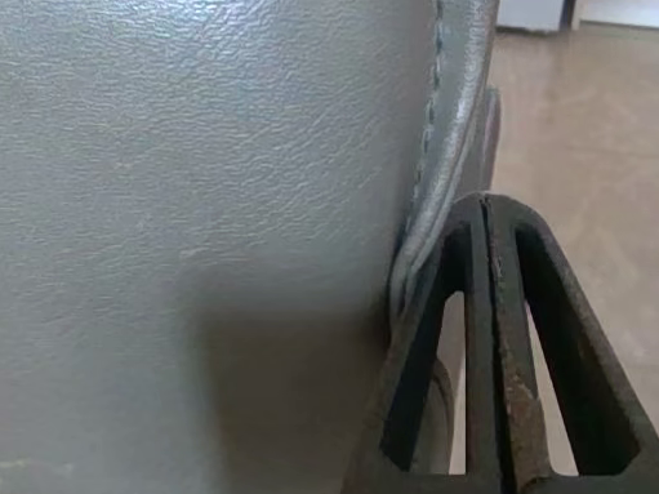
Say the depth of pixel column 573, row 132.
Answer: It's about 62.5 in away.
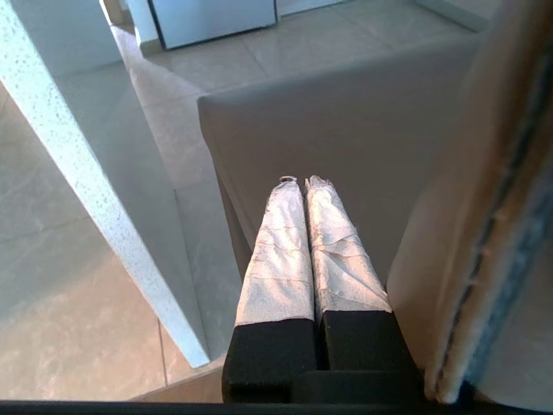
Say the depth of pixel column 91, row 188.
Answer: It's about 18.1 in away.
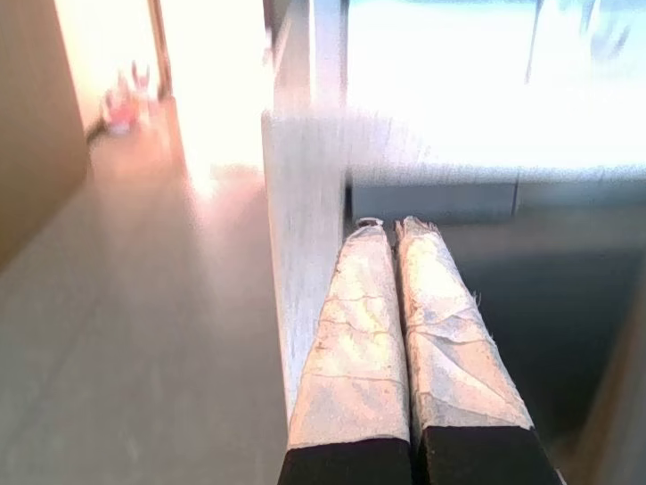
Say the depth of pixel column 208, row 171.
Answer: It's about 110.7 in away.
